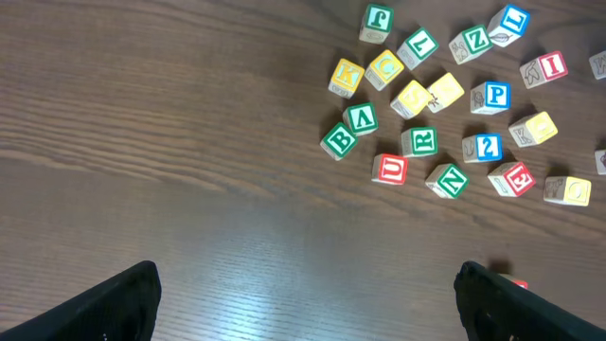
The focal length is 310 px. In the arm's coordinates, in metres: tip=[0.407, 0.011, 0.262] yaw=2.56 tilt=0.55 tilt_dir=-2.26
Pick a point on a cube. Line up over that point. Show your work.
Cube: pixel (533, 129)
Spot straight below the gripper: (288, 220)
Error right in the picture ≈ 0.281 m
Error up in the picture ≈ 0.107 m
Picture right, in the arm's axes = (cos(yaw), sin(yaw)) = (cos(2.56), sin(2.56)) = (-0.836, 0.549)
Picture up, in the arm's axes = (-sin(yaw), cos(yaw)) = (-0.549, -0.836)
Move = error right · picture right + error up · picture up = 0.281 · (-0.836, 0.549) + 0.107 · (-0.549, -0.836) = (-0.294, 0.065) m
New position = tip + move = (0.407, 0.011) + (-0.294, 0.065) = (0.113, 0.076) m
Length of the move = √((-0.294)² + 0.065²) = 0.301 m
Lined up already (within 0.02 m)? 0.301 ≥ 0.02, so no
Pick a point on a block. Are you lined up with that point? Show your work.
Block: pixel (566, 188)
Spot straight below the gripper: (288, 220)
Error right in the picture ≈ 0.318 m
Error up in the picture ≈ 0.039 m
Picture right, in the arm's axes = (cos(yaw), sin(yaw)) = (cos(2.56), sin(2.56)) = (-0.836, 0.549)
Picture up, in the arm's axes = (-sin(yaw), cos(yaw)) = (-0.549, -0.836)
Move = error right · picture right + error up · picture up = 0.318 · (-0.836, 0.549) + 0.039 · (-0.549, -0.836) = (-0.287, 0.142) m
New position = tip + move = (0.407, 0.011) + (-0.287, 0.142) = (0.120, 0.153) m
Length of the move = √((-0.287)² + 0.142²) = 0.320 m
Lined up (within 0.02 m)? 0.320 ≥ 0.02, so no
